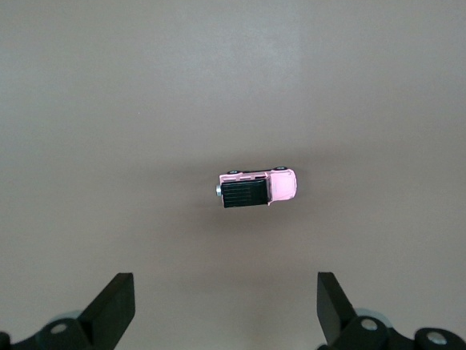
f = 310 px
Prompt: fingertips to the pink jeep toy, forward component along the gripper's pointing direction only? Answer in centimetres. Format: JSON
Response: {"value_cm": 29.6}

Prompt: sideways offset the pink jeep toy vs gripper
Answer in centimetres. Format: JSON Use signs: + is right.
Response: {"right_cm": 0.2}

